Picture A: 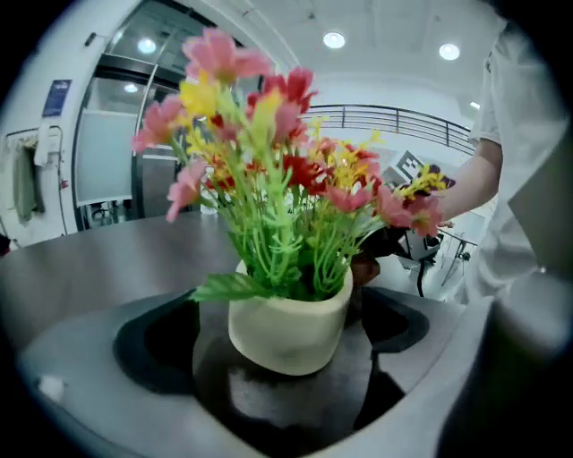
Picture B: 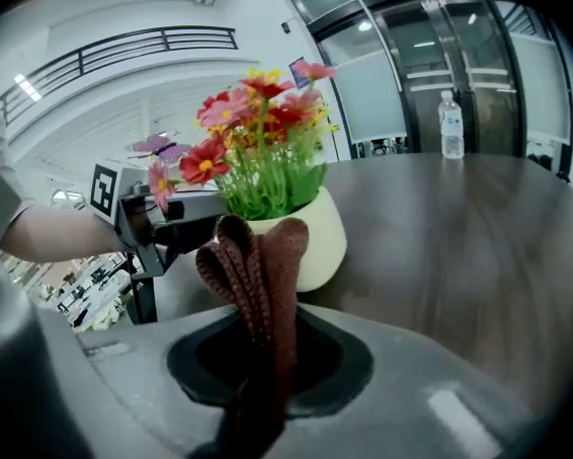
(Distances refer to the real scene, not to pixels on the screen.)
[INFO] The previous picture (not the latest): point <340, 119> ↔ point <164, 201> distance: 4.68 m
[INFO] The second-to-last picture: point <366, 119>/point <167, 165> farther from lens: Point <366, 119>
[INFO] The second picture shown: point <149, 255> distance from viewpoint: 0.15 m
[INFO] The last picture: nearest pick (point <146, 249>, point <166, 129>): Point <146, 249>
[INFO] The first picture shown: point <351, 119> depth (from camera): 3.06 m
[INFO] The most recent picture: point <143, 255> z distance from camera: 0.14 m
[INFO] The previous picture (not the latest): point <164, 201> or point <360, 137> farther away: Point <360, 137>
